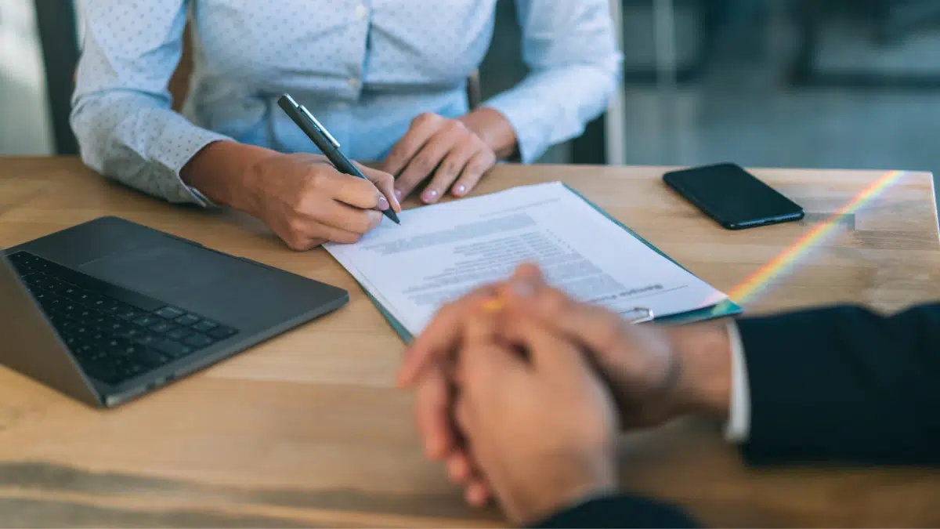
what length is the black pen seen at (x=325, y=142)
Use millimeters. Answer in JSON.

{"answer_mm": 141}

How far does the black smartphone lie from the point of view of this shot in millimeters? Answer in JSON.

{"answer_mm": 1130}

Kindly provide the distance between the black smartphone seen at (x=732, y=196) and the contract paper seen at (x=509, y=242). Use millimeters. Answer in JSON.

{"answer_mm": 213}

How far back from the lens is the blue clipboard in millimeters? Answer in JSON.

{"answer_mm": 910}

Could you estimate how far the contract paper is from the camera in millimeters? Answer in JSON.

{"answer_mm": 1041}

